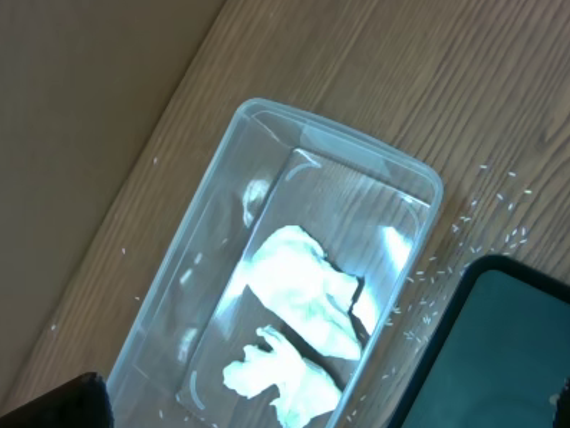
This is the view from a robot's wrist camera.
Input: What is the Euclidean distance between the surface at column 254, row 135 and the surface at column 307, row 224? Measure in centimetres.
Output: Roughly 10.4 centimetres.
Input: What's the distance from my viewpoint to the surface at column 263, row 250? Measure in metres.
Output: I'd say 0.449 metres.
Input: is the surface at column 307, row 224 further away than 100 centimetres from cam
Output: no
